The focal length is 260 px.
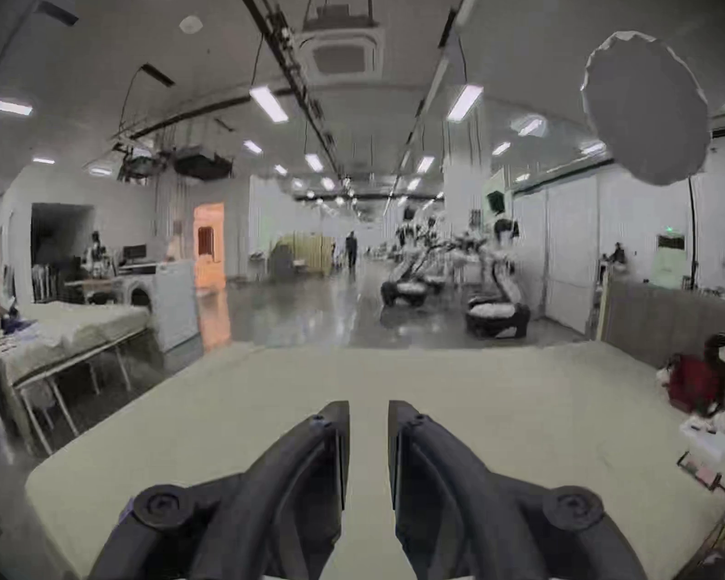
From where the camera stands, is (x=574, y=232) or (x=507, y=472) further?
(x=574, y=232)

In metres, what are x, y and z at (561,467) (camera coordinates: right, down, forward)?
(0.425, 0.385, 0.361)

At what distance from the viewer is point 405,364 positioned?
3.228 ft

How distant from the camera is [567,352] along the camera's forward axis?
944mm

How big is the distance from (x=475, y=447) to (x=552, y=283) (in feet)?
10.77

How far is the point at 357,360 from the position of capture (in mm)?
1025

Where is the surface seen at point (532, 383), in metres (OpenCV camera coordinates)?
(0.591, 0.327, 0.742)

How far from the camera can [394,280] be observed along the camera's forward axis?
4017mm

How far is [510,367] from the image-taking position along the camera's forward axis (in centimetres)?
88.2

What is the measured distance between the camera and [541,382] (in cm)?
74.0

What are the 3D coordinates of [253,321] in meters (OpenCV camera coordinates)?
(-1.486, 0.426, 3.340)

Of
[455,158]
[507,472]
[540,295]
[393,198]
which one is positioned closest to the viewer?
[507,472]

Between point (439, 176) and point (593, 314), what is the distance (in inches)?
256.59

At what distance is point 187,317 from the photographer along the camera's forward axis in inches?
92.58

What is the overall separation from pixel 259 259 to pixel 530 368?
6.98 metres

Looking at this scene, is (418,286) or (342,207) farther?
(342,207)

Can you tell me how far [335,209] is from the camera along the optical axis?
7.63 metres

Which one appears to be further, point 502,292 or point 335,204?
point 335,204

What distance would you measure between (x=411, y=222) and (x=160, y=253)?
6.82 meters

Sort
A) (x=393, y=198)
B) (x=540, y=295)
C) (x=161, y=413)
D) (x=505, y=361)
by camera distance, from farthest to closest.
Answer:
(x=393, y=198), (x=540, y=295), (x=505, y=361), (x=161, y=413)

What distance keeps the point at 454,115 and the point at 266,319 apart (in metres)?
4.67

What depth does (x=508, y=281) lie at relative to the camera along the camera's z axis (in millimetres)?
2481

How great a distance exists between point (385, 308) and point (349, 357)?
2.93 m
